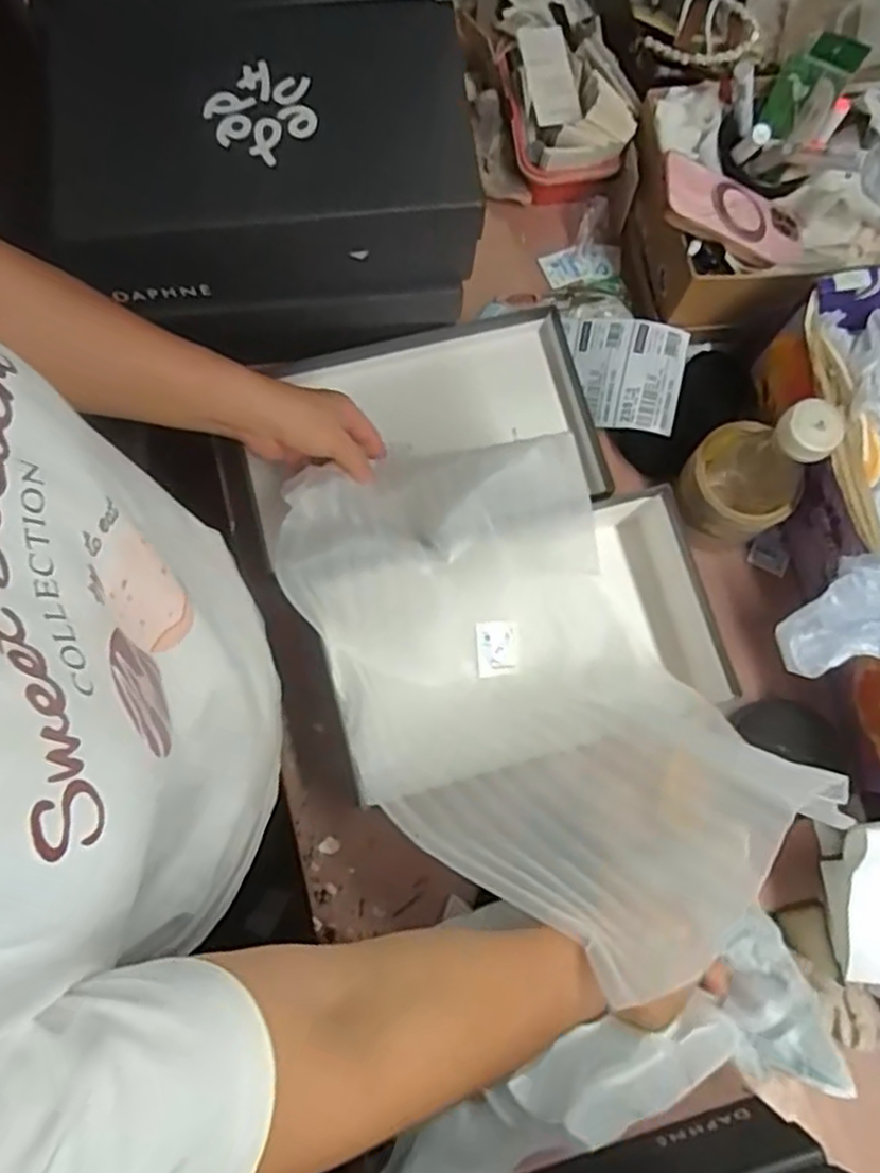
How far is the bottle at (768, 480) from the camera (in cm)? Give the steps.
Opposite edges: (817, 398), (715, 542)
Real span ≈ 13.6 cm
Span in pixels = sqrt((817 - 715)^2 + (542 - 398)^2) = 176 px
Focal length ≈ 800 px
Distance = focal length * real span / span in pixels = 800 * 13.6 / 176 = 61.8 cm
